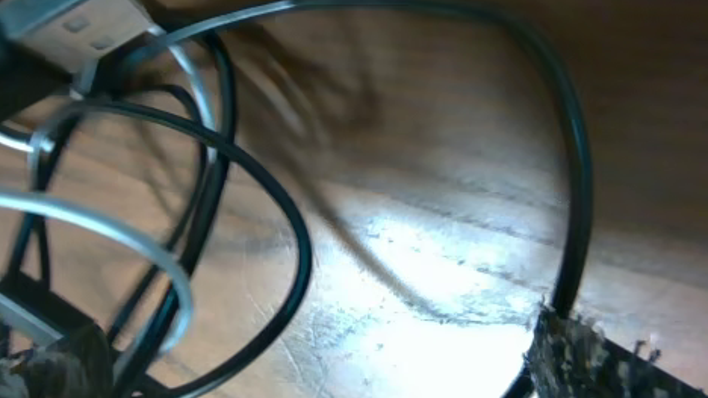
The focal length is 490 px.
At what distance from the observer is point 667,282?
0.115 m

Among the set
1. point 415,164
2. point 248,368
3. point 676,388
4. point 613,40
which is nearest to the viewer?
point 676,388

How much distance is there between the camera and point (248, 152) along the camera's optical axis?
145 mm

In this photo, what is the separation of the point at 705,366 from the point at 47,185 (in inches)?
8.15

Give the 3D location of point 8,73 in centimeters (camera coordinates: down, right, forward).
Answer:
(-2.8, -7.6, 10.0)

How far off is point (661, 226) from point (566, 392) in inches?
1.75

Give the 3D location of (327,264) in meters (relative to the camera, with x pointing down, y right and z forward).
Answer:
(0.019, -0.008, 0.145)

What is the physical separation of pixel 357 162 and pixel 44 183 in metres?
0.124

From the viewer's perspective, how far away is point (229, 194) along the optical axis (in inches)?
5.95

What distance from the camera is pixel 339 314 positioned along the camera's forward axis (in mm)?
148

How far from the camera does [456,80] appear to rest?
120 mm

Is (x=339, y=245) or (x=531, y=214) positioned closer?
(x=531, y=214)

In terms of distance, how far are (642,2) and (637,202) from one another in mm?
42

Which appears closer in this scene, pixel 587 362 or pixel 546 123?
pixel 587 362

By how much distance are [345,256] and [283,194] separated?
2.5cm

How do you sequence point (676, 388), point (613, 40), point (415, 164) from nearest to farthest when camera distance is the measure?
point (676, 388)
point (613, 40)
point (415, 164)

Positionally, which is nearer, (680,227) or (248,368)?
(680,227)

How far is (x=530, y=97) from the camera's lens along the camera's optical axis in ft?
0.377

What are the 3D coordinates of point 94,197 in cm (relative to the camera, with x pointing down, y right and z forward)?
(0.0, -9.6, 17.3)

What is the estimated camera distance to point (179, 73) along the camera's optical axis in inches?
5.72

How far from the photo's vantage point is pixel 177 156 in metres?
0.155

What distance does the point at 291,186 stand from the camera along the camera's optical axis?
0.143 meters

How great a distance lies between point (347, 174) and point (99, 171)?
0.315 ft
